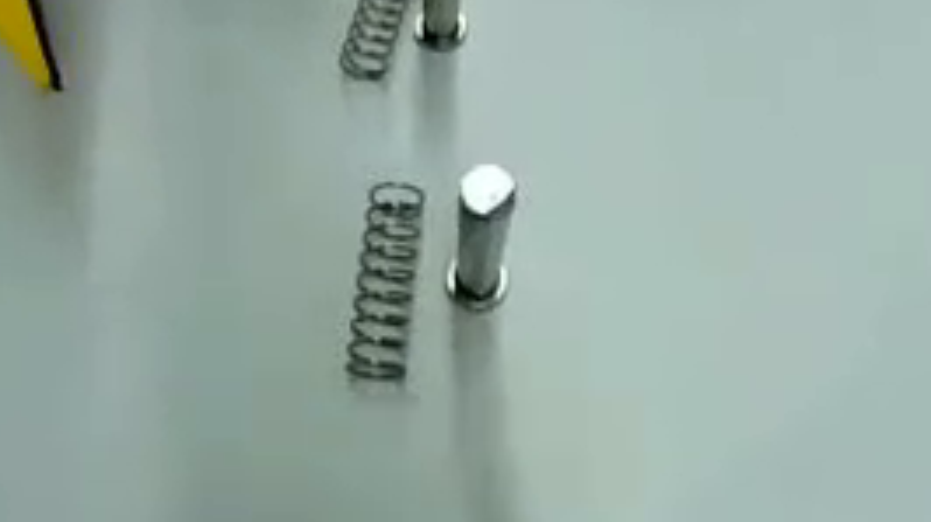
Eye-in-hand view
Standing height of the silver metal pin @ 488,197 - 6 cm
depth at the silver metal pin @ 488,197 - 15 cm
